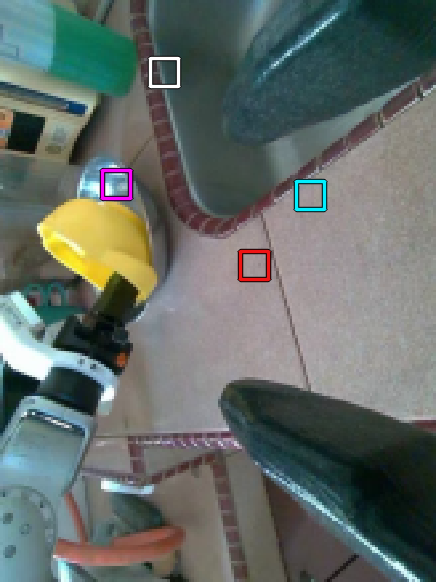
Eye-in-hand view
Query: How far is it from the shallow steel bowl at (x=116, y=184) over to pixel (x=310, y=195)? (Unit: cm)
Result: 22.2
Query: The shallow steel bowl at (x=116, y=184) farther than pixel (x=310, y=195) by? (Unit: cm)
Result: 14.8
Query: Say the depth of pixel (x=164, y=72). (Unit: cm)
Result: 37.3
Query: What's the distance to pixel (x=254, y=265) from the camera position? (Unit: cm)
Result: 25.8
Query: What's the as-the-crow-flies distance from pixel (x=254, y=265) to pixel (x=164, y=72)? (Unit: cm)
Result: 24.9
